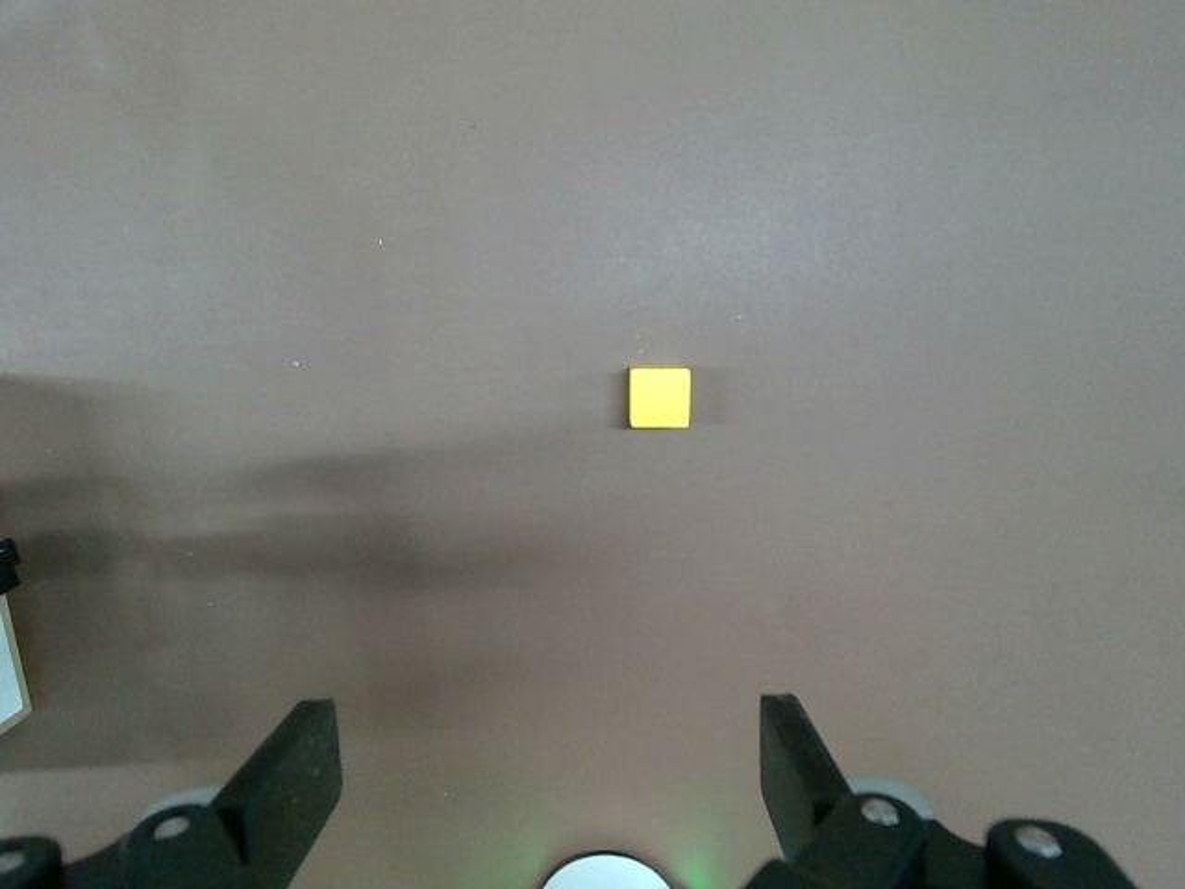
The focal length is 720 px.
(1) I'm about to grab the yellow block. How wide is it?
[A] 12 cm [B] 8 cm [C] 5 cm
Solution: [C] 5 cm
